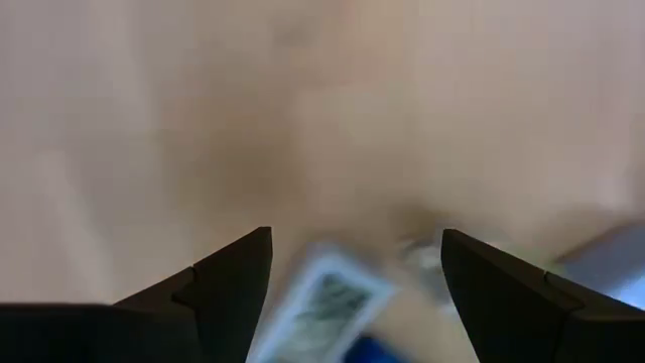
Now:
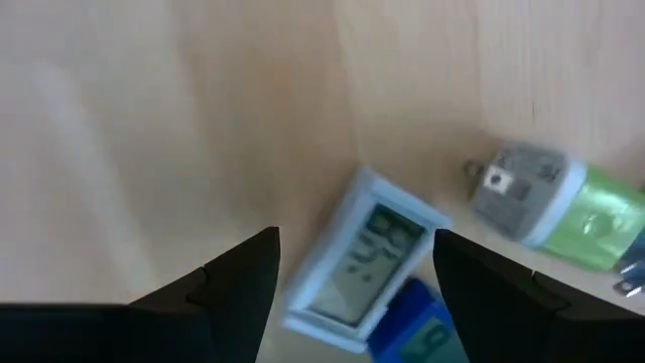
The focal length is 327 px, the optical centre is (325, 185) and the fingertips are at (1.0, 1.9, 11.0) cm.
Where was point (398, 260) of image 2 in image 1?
[347, 319]
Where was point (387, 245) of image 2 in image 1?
[338, 307]
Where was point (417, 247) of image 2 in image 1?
[365, 307]
